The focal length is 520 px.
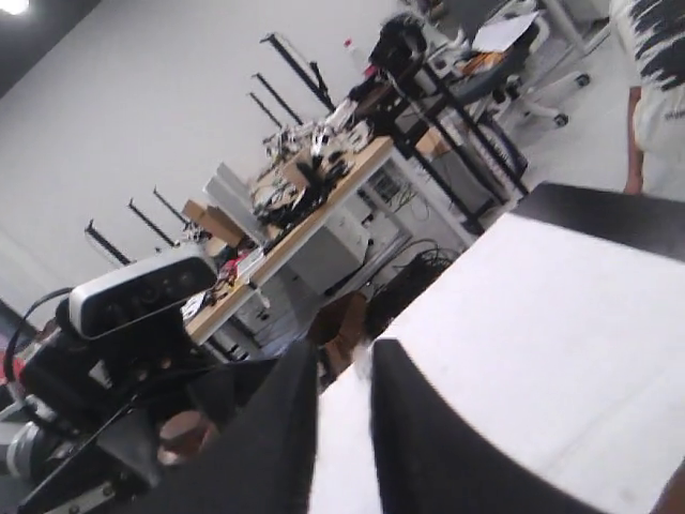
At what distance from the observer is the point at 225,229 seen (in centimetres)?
228.3

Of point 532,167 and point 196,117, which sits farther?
point 196,117

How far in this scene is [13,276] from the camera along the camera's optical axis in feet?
16.353

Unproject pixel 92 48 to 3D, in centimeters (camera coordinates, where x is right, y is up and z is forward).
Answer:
(-223.2, 163.5, 469.0)

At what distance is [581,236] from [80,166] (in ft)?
16.621

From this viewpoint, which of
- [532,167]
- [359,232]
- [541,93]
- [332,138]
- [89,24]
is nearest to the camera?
[332,138]

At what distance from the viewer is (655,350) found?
17.65 inches

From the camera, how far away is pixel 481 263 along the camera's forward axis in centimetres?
76.2

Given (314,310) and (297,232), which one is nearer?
(297,232)

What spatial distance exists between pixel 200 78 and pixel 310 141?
119.44 inches

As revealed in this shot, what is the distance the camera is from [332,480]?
64.1 cm

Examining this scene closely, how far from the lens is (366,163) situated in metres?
1.877

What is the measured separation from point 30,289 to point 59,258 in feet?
1.317

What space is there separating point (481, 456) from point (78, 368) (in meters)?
0.295

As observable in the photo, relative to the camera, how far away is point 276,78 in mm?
4883

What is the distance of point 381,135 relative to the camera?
2.079m

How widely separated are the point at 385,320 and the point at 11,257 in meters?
4.301

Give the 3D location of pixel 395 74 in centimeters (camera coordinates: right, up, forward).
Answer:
(20.1, 62.2, 206.1)

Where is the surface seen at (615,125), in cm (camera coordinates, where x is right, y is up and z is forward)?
(121.5, 48.0, 236.6)

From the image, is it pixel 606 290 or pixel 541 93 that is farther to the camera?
pixel 541 93

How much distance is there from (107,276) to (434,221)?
288.1cm

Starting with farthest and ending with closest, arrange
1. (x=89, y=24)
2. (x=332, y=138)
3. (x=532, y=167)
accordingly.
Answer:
(x=89, y=24)
(x=532, y=167)
(x=332, y=138)

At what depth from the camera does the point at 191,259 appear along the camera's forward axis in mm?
284
